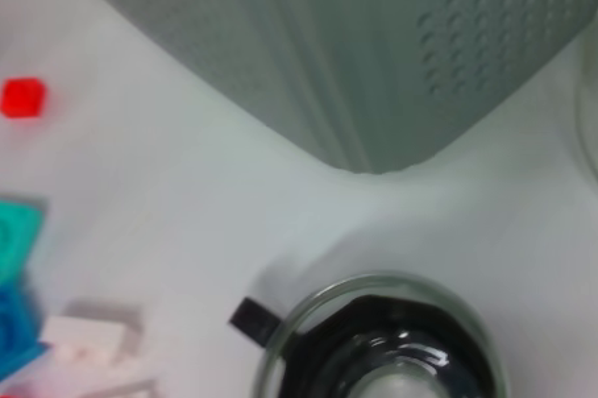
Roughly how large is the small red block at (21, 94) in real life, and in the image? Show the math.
Physical span ≈ 1.9 cm
Edge pixels: (21, 78), (21, 117)
Apparent span = 117 - 78 = 39 px
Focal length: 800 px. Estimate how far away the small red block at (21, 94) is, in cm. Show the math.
Distance from the camera = focal length * physical span / apparent span = 800 * 1.9 / 39 = 39.0 cm
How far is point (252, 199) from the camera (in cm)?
32.3
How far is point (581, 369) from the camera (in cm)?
26.8
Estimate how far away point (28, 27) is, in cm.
39.2
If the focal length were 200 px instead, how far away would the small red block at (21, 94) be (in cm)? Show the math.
Distance from the camera = focal length * physical span / apparent span = 200 * 1.9 / 39 = 9.7 cm
